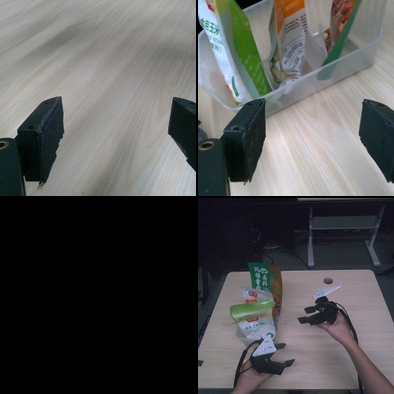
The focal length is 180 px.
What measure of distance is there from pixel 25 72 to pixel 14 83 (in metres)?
0.020

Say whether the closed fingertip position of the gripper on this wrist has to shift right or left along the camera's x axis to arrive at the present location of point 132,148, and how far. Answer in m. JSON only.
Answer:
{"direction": "right", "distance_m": 0.021}

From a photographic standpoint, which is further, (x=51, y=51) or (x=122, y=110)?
(x=51, y=51)

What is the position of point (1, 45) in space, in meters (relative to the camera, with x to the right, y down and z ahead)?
(-0.137, -0.075, 0.254)

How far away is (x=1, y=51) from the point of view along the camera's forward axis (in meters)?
0.246

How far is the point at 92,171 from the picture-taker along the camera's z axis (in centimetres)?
15.3

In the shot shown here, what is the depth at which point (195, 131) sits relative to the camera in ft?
0.261

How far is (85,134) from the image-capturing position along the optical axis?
0.174 metres

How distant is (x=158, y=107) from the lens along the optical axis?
199 mm

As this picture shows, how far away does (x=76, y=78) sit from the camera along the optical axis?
221mm

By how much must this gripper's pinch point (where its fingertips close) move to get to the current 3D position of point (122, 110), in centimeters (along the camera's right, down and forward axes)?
(1.5, 0.6, 8.1)

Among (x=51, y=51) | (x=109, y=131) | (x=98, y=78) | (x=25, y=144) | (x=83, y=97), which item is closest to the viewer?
(x=25, y=144)

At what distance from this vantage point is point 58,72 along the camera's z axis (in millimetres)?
226

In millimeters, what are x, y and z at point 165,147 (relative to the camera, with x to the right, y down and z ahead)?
(65, 48, 170)

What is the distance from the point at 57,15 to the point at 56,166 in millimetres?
265

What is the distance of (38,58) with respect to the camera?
241mm

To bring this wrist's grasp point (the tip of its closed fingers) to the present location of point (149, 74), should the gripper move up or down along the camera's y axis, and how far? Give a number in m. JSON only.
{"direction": "up", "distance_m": 0.038}

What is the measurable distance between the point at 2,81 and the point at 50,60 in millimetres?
65

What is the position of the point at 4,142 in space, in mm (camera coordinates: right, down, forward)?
(-36, 17, 68)

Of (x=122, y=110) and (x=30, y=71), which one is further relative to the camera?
(x=30, y=71)

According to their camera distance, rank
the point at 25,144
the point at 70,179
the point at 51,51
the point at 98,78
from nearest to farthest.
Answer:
the point at 25,144 → the point at 70,179 → the point at 98,78 → the point at 51,51

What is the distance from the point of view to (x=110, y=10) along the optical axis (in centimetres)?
33.4

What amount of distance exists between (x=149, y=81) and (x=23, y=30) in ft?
0.687

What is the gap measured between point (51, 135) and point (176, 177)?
5.01 inches

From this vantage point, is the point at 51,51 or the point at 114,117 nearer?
the point at 114,117

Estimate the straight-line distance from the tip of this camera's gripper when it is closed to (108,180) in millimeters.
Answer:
71

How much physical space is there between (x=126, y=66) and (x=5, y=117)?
157mm
